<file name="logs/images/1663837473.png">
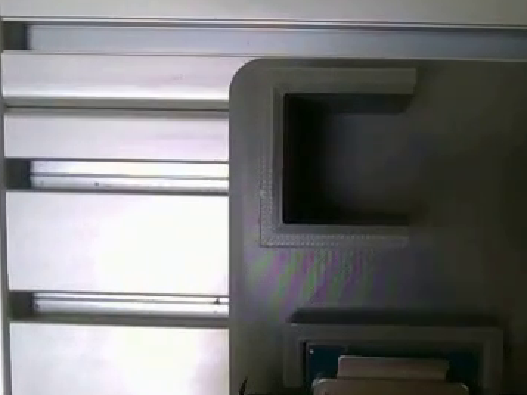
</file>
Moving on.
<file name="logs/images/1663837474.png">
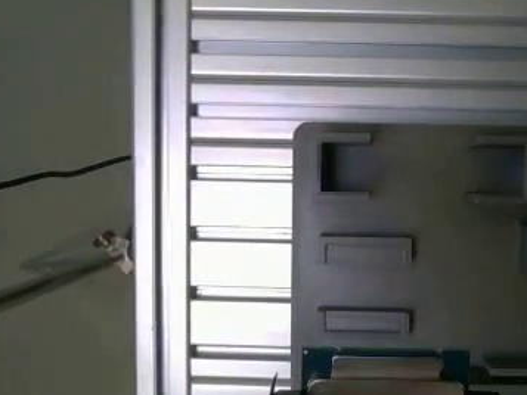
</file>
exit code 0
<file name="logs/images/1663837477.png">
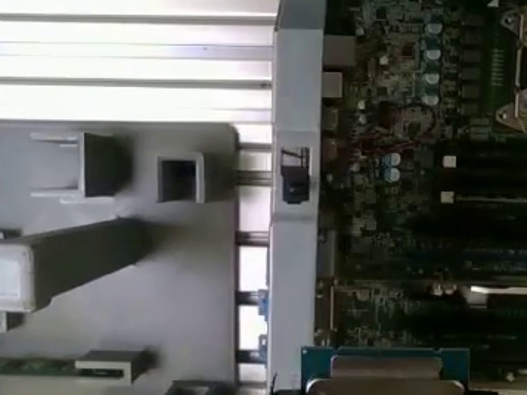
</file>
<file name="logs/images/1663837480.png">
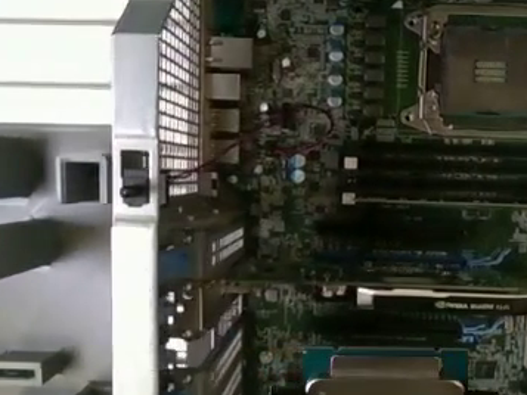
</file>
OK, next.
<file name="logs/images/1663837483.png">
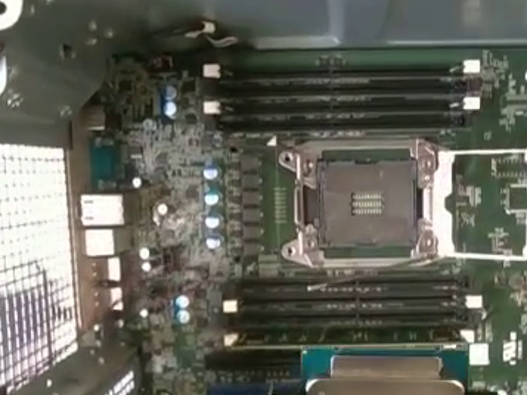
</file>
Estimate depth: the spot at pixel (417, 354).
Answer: 0.161 metres.
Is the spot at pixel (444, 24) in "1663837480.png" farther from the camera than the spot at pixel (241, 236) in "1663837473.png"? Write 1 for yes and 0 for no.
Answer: 1
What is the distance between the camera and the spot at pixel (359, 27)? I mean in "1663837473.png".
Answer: 0.165 metres.
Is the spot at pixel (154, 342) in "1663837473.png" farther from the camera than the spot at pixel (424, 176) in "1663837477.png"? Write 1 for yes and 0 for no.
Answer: 0
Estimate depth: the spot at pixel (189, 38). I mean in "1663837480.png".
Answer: 0.298 metres.
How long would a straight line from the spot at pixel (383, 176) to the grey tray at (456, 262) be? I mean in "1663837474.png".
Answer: 0.073 metres.
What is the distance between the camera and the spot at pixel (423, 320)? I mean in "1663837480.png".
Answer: 0.347 metres.
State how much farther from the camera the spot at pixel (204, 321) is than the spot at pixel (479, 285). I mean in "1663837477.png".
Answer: 0.109 metres.
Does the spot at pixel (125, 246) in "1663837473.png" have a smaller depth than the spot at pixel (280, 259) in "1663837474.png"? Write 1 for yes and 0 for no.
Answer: 1
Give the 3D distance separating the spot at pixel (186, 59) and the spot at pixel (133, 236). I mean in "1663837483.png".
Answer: 0.109 metres.
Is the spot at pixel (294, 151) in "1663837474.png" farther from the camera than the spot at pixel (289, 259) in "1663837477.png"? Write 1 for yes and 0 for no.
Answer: 1
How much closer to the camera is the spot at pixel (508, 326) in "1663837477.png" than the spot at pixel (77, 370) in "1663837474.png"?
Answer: 0.964 metres.
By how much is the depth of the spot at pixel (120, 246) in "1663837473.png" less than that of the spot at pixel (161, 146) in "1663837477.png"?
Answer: 0.206 metres.
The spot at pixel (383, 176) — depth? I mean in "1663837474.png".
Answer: 0.363 metres.
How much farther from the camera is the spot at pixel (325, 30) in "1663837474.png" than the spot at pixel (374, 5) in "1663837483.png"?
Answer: 0.112 metres.
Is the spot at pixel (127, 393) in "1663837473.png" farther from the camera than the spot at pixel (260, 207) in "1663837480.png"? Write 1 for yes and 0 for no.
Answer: 0
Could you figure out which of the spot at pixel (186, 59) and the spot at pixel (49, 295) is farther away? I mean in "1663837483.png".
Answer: The spot at pixel (186, 59).
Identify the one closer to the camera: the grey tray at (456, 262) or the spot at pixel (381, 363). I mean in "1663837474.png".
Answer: The spot at pixel (381, 363).
